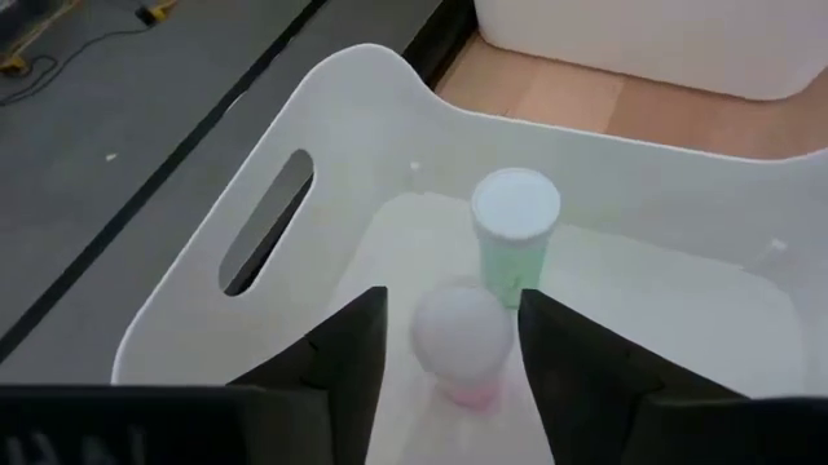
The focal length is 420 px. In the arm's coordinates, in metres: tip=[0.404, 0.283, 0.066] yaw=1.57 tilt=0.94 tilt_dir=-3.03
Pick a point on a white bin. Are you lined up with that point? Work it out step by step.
White bin: pixel (688, 256)
Where the gripper would land if it went straight down: (470, 375)
Offset right in the picture ≈ 0.094 m
Offset up in the picture ≈ 0.045 m
Picture right, in the arm's axes = (cos(yaw), sin(yaw)) = (cos(1.57), sin(1.57)) = (0.001, 1.000)
Picture up, in the arm's axes = (-sin(yaw), cos(yaw)) = (-1.000, 0.001)
Move = offset right × picture right + offset up × picture up = 0.094 × (0.001, 1.000) + 0.045 × (-1.000, 0.001) = (-0.045, 0.094) m
New position = tip + move = (0.404, 0.283) + (-0.045, 0.094) = (0.359, 0.377) m
Distance to move = √((-0.045)² + 0.094²) = 0.104 m
Lined up (within 0.02 m)? 0.104 ≥ 0.02, so no
